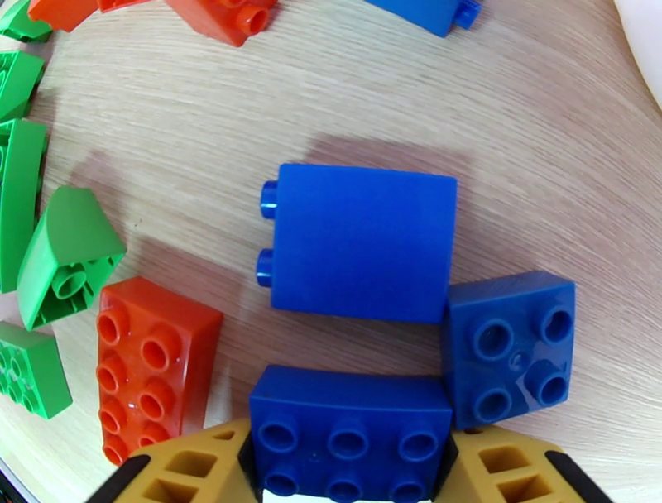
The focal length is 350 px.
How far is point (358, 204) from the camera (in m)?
0.071
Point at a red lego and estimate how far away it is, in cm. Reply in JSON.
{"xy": [157, 334], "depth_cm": 7.2}
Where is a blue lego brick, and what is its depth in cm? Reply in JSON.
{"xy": [364, 234], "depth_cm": 7.1}
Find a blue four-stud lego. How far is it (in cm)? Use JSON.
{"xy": [509, 327], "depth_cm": 6.5}
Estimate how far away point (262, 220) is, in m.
0.088
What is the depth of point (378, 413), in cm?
7.2
